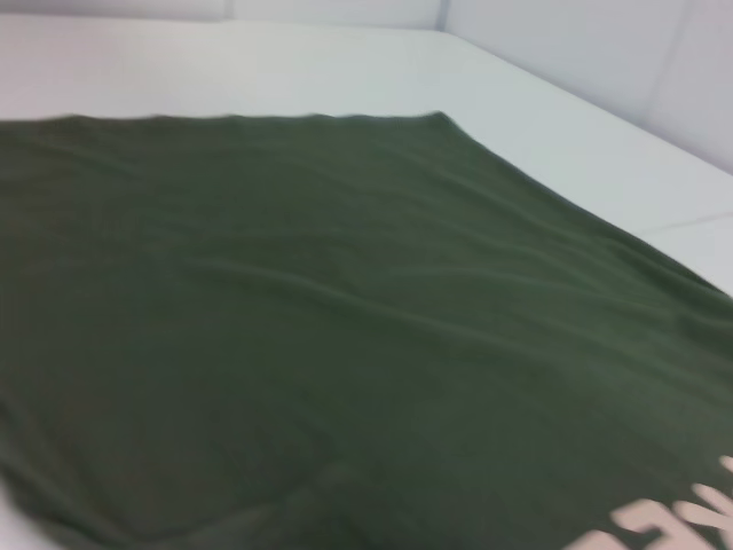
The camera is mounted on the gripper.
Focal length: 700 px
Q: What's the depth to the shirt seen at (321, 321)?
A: Around 40.5cm.
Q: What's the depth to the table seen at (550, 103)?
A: Around 90.6cm.
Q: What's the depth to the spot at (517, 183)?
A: Around 64.2cm.
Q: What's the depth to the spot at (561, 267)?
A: Around 52.2cm.
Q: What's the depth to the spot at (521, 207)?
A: Around 60.1cm.
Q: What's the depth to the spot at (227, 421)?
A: Around 32.5cm.
